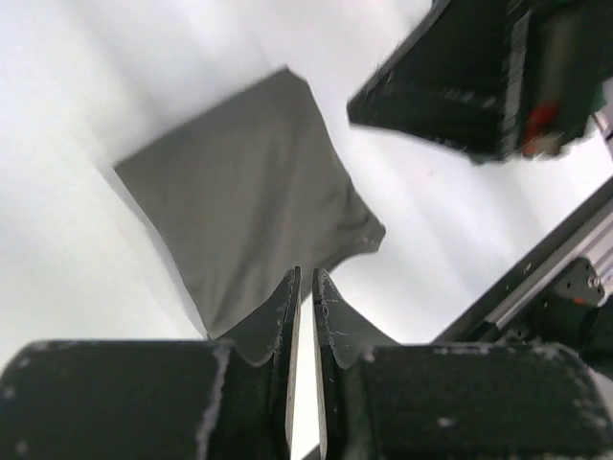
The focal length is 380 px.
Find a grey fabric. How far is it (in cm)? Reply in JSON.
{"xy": [247, 195], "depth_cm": 32.7}
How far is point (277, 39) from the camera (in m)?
0.380
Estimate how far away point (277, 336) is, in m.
0.083
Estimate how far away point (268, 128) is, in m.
0.325
